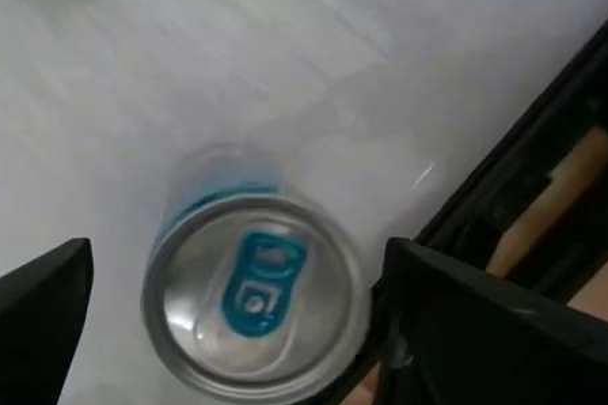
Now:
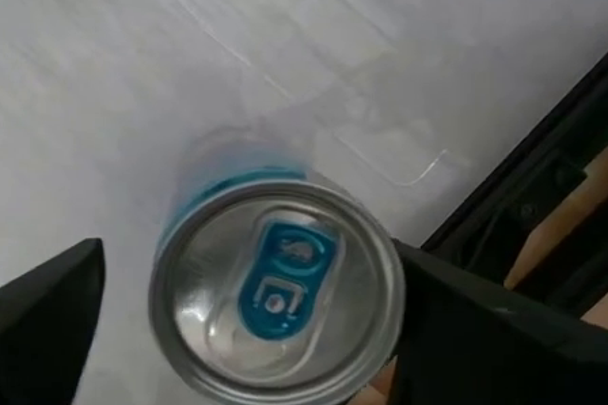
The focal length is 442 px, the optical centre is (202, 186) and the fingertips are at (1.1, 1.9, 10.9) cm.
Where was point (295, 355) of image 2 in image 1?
[274, 351]
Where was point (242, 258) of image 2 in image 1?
[224, 265]
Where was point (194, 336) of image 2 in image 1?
[184, 337]
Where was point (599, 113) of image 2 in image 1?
[563, 119]
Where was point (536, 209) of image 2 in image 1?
[506, 212]
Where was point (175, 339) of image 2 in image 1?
[167, 340]
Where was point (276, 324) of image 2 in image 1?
[256, 322]
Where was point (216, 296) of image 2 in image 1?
[202, 301]
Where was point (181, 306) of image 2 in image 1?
[171, 310]
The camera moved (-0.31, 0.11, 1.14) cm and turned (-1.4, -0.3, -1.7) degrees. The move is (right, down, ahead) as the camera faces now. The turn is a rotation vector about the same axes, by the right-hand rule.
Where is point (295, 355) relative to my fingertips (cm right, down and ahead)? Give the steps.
In image 1: (274, 351)
Lens distortion: small
Without the rotation = (274, 351) rotated by (1.4, 0.3, 1.7) degrees = (271, 341)
Shift in x = 271 - 295 = -24 px
Pixels from centre = 271 - 202 = 69 px
Depth = (focal length * move right - pixels from centre * move ahead) / shift = (442 * (-0.31) - 69 * 1.14) / (-24) = (-137.02 - 78.66) / (-24) = -215.68 / (-24) = 9.0 cm
Right of the camera = (x - centre x) * depth / focal length = (295 - 202) * 9.0 / 442 = 1.9 cm
Down from the camera = (y - centre y) * depth / focal length = (355 - 186) * 9.0 / 442 = 3.4 cm
Offset = (right, down, depth) - fingertips = (1.9, 3.4, 9.0) - (1.1, 1.9, 10.9) = (0.8, 1.5, -1.9) cm
Between the fingers? yes
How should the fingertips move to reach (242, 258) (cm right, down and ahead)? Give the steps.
In image 1: (224, 265)
Lens distortion: small
Without the rotation = (224, 265) rotated by (1.4, 0.3, 1.7) degrees = (224, 255)
Shift in x = 224 - 242 = -18 px
Pixels from centre = 224 - 202 = 22 px
Depth = (focal length * move right - pixels from centre * move ahead) / shift = (442 * (-0.31) - 22 * 1.14) / (-18) = (-137.02 - 25.08) / (-18) = -162.1 / (-18) = 9.0 cm
Right of the camera = (x - centre x) * depth / focal length = (242 - 202) * 9.0 / 442 = 0.8 cm
Down from the camera = (y - centre y) * depth / focal length = (258 - 186) * 9.0 / 442 = 1.5 cm
Offset = (right, down, depth) - fingertips = (0.8, 1.5, 9.0) - (1.1, 1.9, 10.9) = (-0.3, -0.4, -1.9) cm
Between the fingers? maybe
